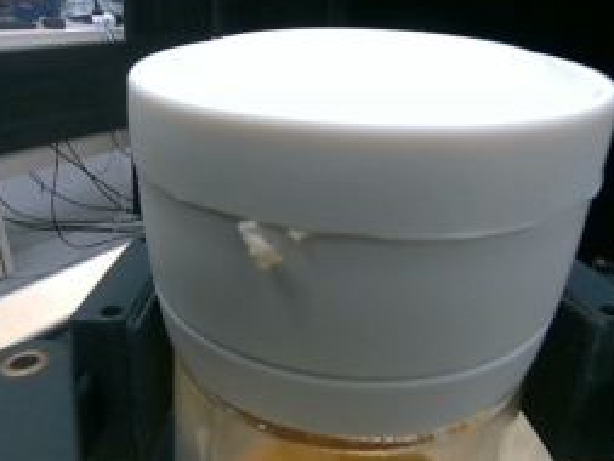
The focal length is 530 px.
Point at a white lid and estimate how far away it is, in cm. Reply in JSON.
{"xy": [297, 115], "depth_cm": 4.5}
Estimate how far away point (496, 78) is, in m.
0.060
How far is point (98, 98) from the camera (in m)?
0.369
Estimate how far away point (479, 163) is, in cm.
4.5
